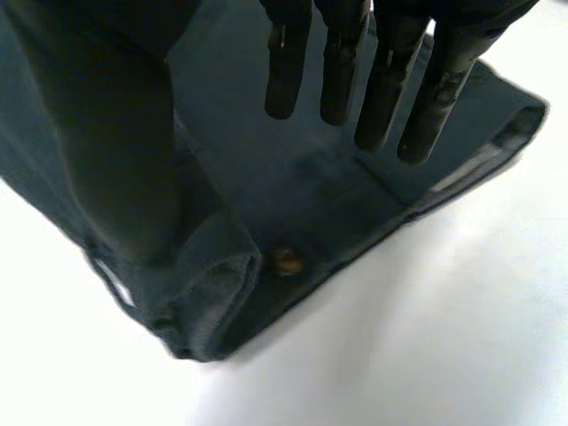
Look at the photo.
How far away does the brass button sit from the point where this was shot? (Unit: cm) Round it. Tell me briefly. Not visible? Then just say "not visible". The range from the camera to the brass button is 22 centimeters.
